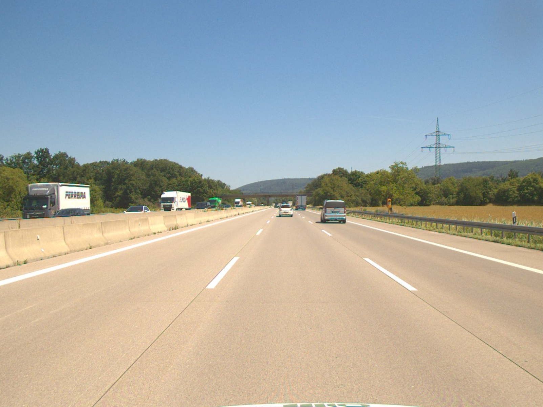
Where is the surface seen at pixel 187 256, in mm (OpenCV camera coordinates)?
(-2416, 1462, 15855)

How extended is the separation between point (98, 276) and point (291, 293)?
452cm

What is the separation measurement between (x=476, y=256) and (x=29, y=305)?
12443 millimetres

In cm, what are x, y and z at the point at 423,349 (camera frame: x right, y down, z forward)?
(160, 147, 571)

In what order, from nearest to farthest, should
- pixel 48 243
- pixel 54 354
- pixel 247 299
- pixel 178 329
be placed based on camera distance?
pixel 54 354
pixel 178 329
pixel 247 299
pixel 48 243

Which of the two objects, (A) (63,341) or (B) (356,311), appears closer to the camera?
(A) (63,341)

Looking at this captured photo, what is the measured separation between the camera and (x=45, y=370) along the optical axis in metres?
5.12

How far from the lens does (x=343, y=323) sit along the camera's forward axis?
23.0 feet

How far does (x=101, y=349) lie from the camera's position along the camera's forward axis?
5793mm

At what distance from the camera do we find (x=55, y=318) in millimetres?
7379

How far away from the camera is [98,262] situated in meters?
14.3

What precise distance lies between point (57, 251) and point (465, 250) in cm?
1305

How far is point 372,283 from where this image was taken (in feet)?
34.9

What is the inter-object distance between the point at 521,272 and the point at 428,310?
5733 mm

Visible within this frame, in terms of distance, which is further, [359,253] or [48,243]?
[359,253]

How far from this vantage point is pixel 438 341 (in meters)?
6.10

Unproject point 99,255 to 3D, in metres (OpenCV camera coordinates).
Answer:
(-5.00, 1.45, 16.22)

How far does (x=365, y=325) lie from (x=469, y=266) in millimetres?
7625

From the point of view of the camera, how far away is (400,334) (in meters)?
6.39

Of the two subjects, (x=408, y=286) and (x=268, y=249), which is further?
(x=268, y=249)

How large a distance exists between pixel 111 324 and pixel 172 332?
0.95m

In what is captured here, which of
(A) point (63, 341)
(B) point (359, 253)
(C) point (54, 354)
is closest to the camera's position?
(C) point (54, 354)

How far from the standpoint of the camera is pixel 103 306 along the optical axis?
8242mm
